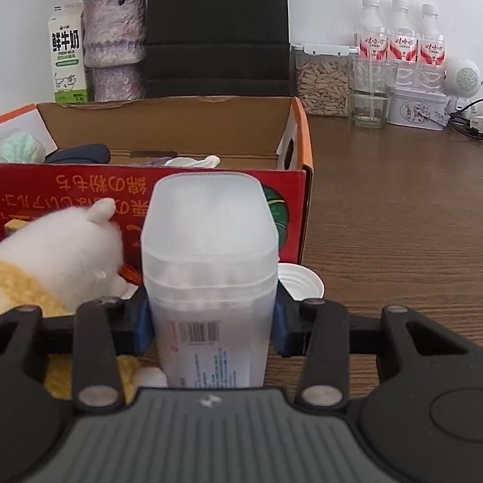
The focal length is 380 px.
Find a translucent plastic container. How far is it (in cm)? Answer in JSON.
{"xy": [210, 232], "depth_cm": 10.0}
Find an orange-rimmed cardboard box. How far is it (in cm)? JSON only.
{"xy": [261, 137], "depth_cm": 41.8}
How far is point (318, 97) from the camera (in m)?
0.630
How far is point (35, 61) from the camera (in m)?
0.821
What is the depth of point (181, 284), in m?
0.096
